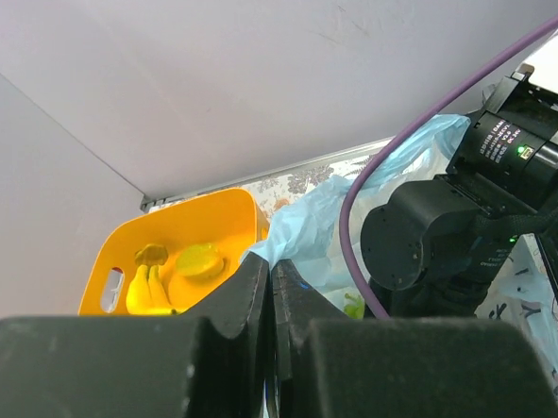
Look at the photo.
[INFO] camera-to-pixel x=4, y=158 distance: 61.9 centimetres
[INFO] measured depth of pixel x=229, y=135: 71.7 centimetres
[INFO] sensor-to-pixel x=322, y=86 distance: 61.3 centimetres
